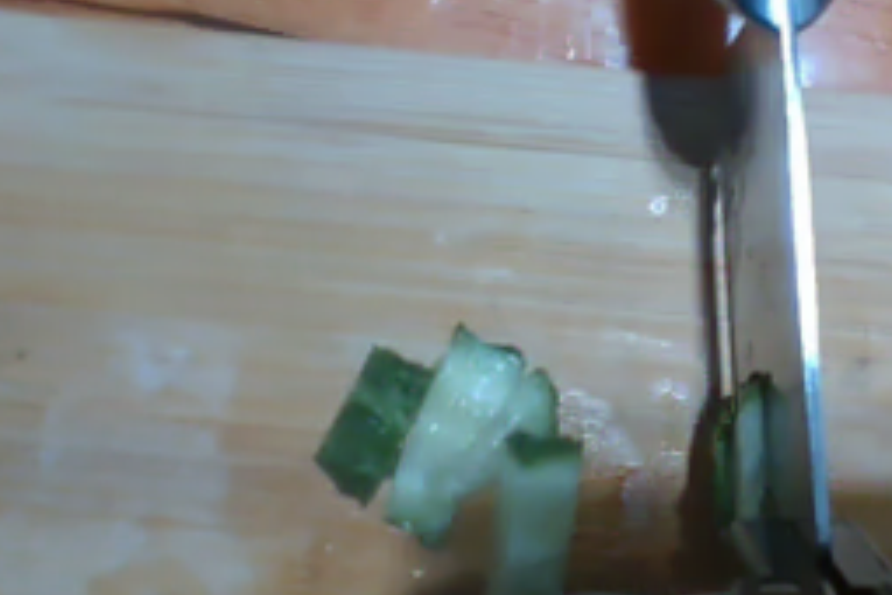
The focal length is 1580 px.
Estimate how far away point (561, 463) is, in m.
0.285
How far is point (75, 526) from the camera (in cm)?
29.4
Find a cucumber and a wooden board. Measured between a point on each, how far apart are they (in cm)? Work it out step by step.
Cucumber: at (362, 442), depth ≈ 29.2 cm
Wooden board: at (75, 232), depth ≈ 29.9 cm
Offset in the image plane ≈ 6.7 cm
Depth offset = 29.9 - 29.2 = 0.7 cm
Distance = sqrt(offset in the image plane^2 + depth offset^2) = sqrt(6.7^2 + 0.7^2) = 6.7 cm
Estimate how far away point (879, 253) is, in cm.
29.1
